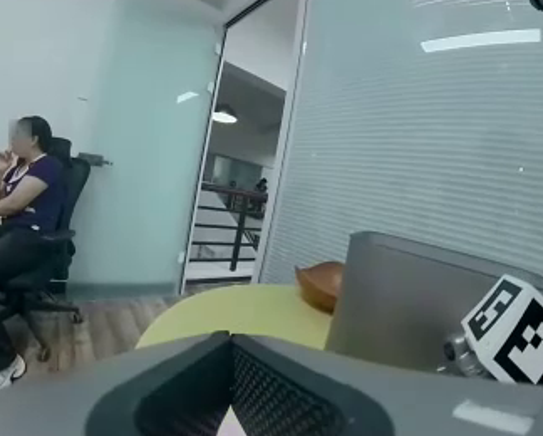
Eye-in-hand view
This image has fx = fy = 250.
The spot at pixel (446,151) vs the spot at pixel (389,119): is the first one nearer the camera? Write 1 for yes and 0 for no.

1

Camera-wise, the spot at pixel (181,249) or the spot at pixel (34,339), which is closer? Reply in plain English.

In this photo, of the spot at pixel (181,249) and the spot at pixel (34,339), the one closer to the camera is the spot at pixel (34,339).

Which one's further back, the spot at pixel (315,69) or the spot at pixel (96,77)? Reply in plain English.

Of the spot at pixel (315,69) and the spot at pixel (96,77), the one sitting further away is the spot at pixel (96,77).

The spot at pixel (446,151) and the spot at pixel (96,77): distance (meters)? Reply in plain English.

The vector from the spot at pixel (446,151) to the spot at pixel (96,77) has a length of 1.996 meters.

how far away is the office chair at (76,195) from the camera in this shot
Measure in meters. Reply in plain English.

The camera is separated from the office chair at (76,195) by 1.220 meters.

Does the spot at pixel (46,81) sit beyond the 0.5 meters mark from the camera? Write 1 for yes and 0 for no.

1

